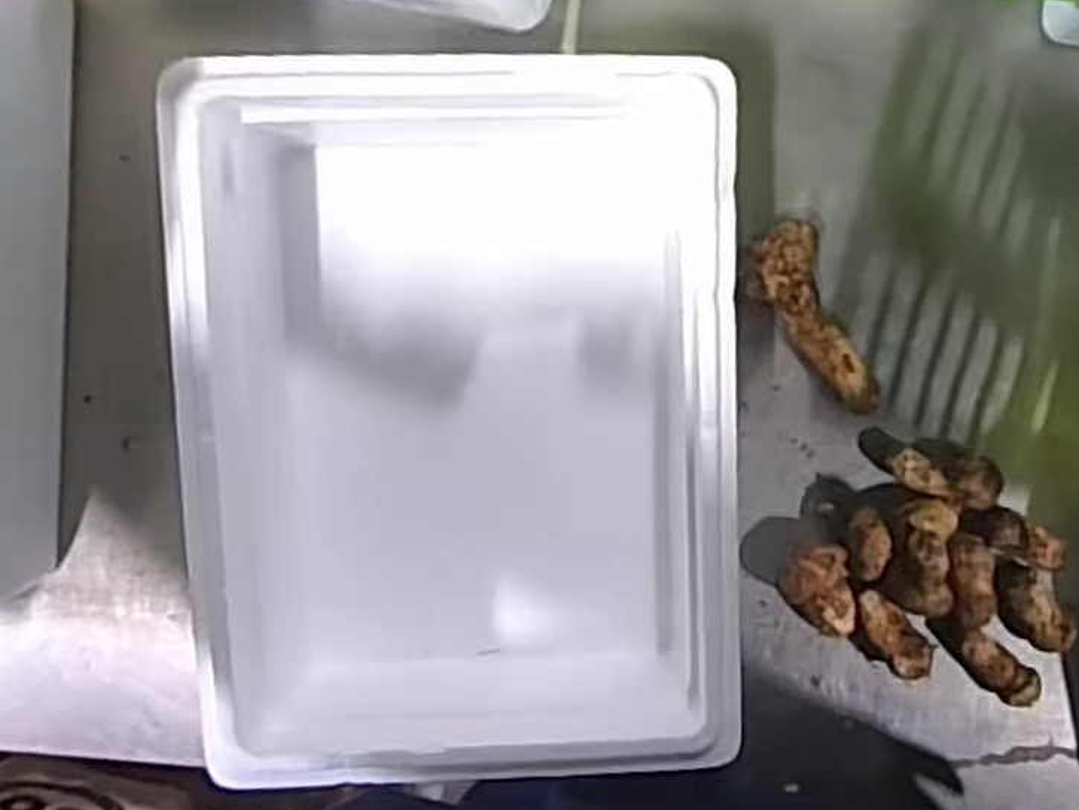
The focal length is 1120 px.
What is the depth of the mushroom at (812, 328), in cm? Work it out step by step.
Opposite edges: (782, 218), (858, 414)
True span ≈ 10.7 cm
Span in pixels = √((858 - 782)² + (414 - 218)²) = 210 px
Distance = focal length × true span / span in pixels = 1120 × 10.7 / 210 = 57.1 cm
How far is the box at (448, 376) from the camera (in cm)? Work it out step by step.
Opposite edges: (439, 55), (439, 782)
True span ≈ 33.7 cm
Span in pixels = 782 - 55 = 727 px
Distance = focal length × true span / span in pixels = 1120 × 33.7 / 727 = 51.9 cm
